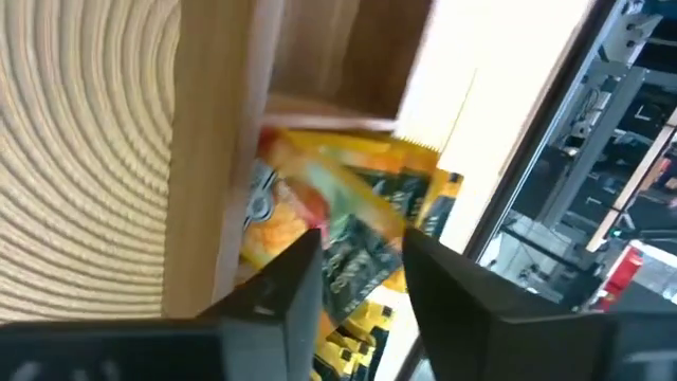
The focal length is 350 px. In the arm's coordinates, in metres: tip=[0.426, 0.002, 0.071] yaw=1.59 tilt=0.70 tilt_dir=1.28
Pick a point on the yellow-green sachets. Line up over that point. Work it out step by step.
Yellow-green sachets: pixel (365, 227)
Where the gripper would land: (366, 245)
Error right in the image: about 0.002 m
Error up in the image: about 0.005 m
Image right, in the arm's axes = (cos(yaw), sin(yaw)) = (cos(1.59), sin(1.59)) = (-0.019, 1.000)
Image up, in the arm's axes = (-sin(yaw), cos(yaw)) = (-1.000, -0.019)
Move = error right * image right + error up * image up = 0.002 * (-0.019, 1.000) + 0.005 * (-1.000, -0.019) = (-0.005, 0.002) m
New position = tip + move = (0.426, 0.002) + (-0.005, 0.002) = (0.421, 0.004) m
Distance to move = sqrt((-0.005)^2 + 0.002^2) = 0.005 m
Lined up to begin with (within 0.02 m)? 0.005 < 0.02, so yes
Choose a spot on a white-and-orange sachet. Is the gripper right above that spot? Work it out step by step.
White-and-orange sachet: pixel (277, 216)
Where the gripper would land: (366, 245)
Error right in the image: about -0.017 m
Error up in the image: about 0.004 m
Image right, in the arm's axes = (cos(yaw), sin(yaw)) = (cos(1.59), sin(1.59)) = (-0.019, 1.000)
Image up, in the arm's axes = (-sin(yaw), cos(yaw)) = (-1.000, -0.019)
Move = error right * image right + error up * image up = -0.017 * (-0.019, 1.000) + 0.004 * (-1.000, -0.019) = (-0.004, -0.017) m
New position = tip + move = (0.426, 0.002) + (-0.004, -0.017) = (0.422, -0.015) m
Distance to move = sqrt((-0.004)^2 + (-0.017)^2) = 0.017 m
Lined up (within 0.02 m)? 0.017 < 0.02, so yes
